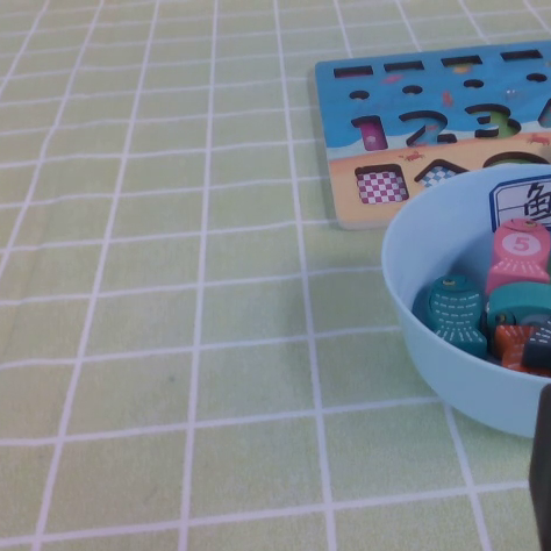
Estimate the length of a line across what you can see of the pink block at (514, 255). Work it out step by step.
Physical size: about 2.4 cm
Opposite edges: (493, 255), (547, 257)
Apparent size = sqrt((547 - 493)^2 + (257 - 255)^2) = 54 px
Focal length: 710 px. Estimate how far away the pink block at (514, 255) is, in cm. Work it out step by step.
Depth = focal length * physical size / apparent size = 710 * 2.4 / 54 = 31.6 cm
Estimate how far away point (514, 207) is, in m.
0.337
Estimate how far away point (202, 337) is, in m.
0.344
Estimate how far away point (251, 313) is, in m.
0.355
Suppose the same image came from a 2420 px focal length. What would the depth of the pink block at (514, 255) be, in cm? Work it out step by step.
Depth = focal length * physical size / apparent size = 2420 * 2.4 / 54 = 107.6 cm
